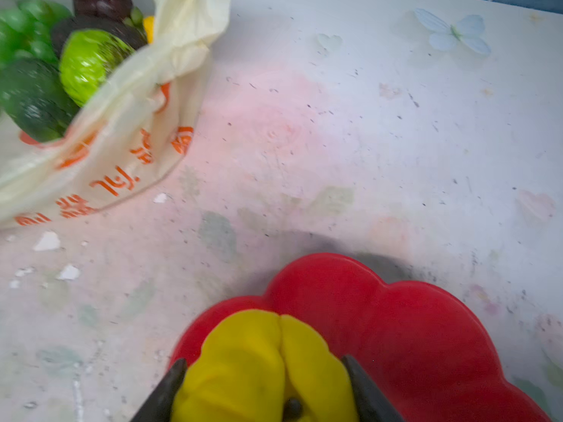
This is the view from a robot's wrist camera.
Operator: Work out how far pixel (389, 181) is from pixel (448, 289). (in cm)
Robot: about 11.0 cm
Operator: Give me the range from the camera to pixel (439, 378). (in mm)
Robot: about 187 mm
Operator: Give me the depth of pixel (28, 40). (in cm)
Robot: about 24.5 cm
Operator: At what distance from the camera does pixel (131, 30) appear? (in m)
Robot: about 0.259 m
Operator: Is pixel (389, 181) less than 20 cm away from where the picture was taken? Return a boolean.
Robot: false
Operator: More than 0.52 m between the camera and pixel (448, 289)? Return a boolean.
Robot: false
